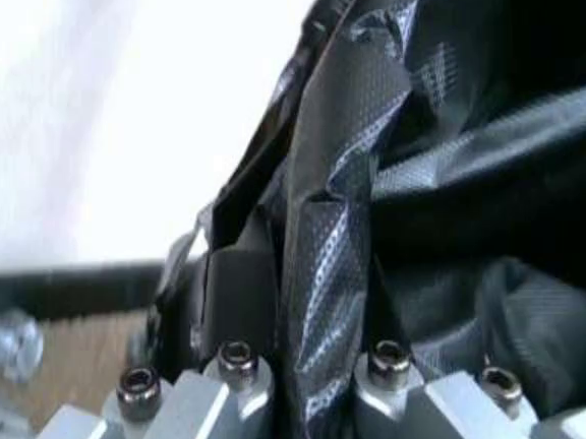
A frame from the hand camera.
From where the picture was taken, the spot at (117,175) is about 17 inches away.
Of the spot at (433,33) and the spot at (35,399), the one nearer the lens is the spot at (433,33).
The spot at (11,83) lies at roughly 13 inches from the camera.
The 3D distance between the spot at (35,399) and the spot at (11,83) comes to 9 inches.
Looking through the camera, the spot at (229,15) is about 16 inches away.
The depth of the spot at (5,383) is 17 inches.
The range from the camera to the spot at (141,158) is 17 inches.
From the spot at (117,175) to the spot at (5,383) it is 7 inches.
